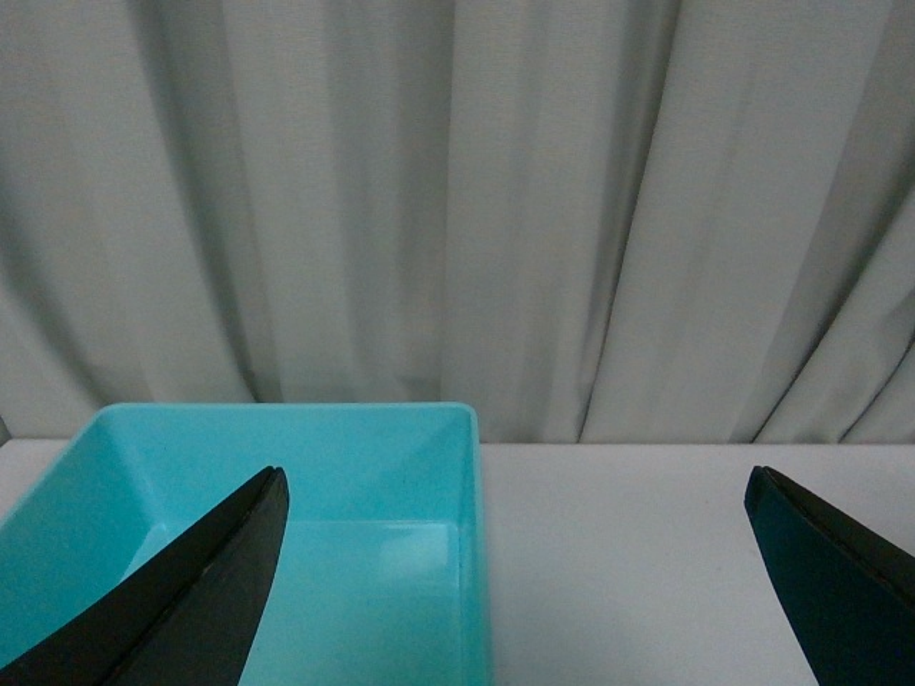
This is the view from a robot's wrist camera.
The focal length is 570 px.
> What's the planar correction from the current tool axis to the turquoise bin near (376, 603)?
Left: 6.1 centimeters and down: 25.7 centimeters
> What is the remaining forward travel for the fingers to reach the turquoise bin?
16.0 centimeters
